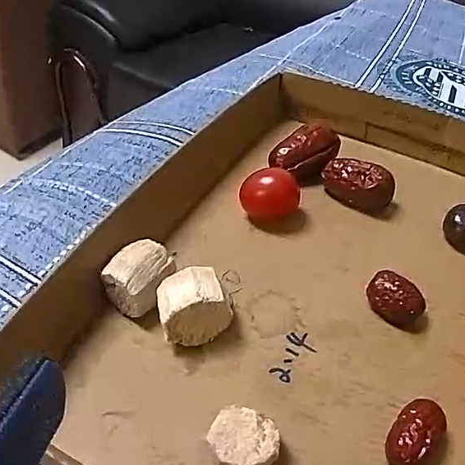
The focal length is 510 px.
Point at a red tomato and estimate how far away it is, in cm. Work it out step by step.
Position in the image: (270, 192)
Opposite edges: (240, 201), (299, 186)
Span in the image = sqrt((299 - 240)**2 + (201 - 186)**2) = 61 px
Real span ~ 3.3 cm
Distance = focal length * real span / span in the image = 510 * 3.3 / 61 = 27.6 cm
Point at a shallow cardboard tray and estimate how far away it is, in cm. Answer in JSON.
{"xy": [453, 135], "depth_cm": 33.9}
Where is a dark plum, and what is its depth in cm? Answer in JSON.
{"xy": [463, 227], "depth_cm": 27.9}
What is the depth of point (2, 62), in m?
1.31
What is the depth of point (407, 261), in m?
0.27
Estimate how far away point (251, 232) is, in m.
0.28
